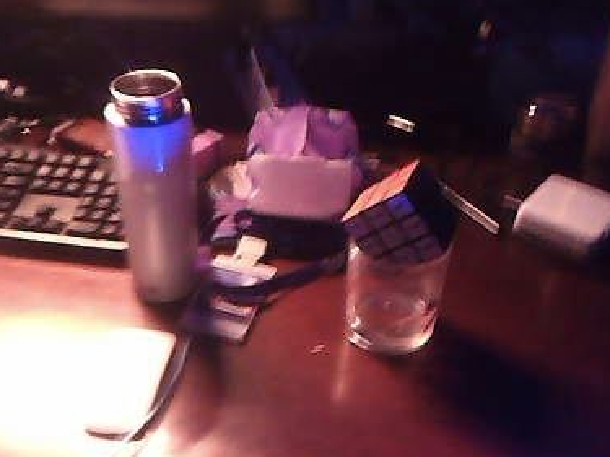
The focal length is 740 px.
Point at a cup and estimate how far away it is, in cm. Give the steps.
Pixel: (392, 296)
Edge pixels: (347, 297), (440, 302)
Apparent size = √((440 − 347)² + (302 − 297)²) = 93 px
Actual size ≈ 7.2 cm
Distance = focal length × actual size ÷ apparent size = 740 × 7.2 ÷ 93 = 57.3 cm
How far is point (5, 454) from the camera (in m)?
0.54
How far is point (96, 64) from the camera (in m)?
1.01
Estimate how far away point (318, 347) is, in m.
0.62
